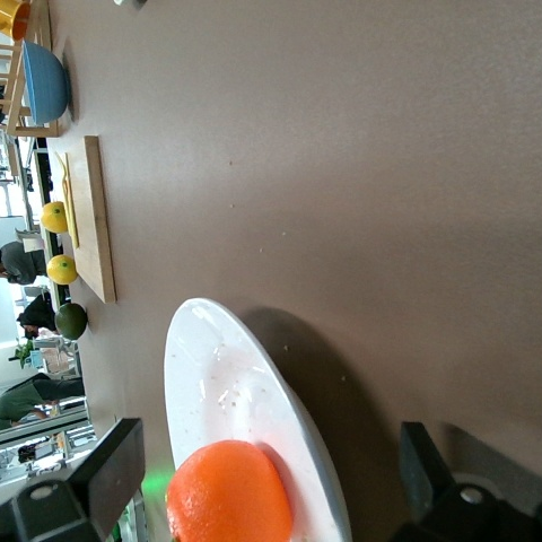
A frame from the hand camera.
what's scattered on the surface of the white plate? small crumbs or specks
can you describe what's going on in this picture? the view is turned sideways, showing a brownish tabletop with a white plate holding an orange fruit between two dark gripper fingers. further back there's a wooden board with a yellow utensil, some yellow fruit, a dark green round item, and a blue bowl by a wooden rack. a few people and some equipment are in the background room.
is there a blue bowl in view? yes, there is
Before grasping the plate @ (209, 374), should you move the gripper right? nope
From the tips of the fingers, how far forward along the approach axis is the orange @ (228, 497)? Reply in plain English. For the fingertips to be even with the orange @ (228, 497), the arm must advance 0.045 metres.
